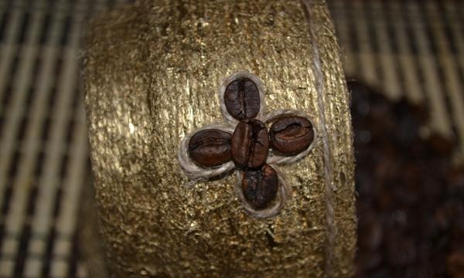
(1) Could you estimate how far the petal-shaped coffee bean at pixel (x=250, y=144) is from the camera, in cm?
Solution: about 20 cm
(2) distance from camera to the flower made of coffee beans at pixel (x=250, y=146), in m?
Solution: about 0.20 m
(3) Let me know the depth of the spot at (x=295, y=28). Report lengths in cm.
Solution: about 21 cm
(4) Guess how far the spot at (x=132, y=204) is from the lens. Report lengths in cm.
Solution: about 22 cm
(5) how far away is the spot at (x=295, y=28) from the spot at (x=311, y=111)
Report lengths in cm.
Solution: about 2 cm
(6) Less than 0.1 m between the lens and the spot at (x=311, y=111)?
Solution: no
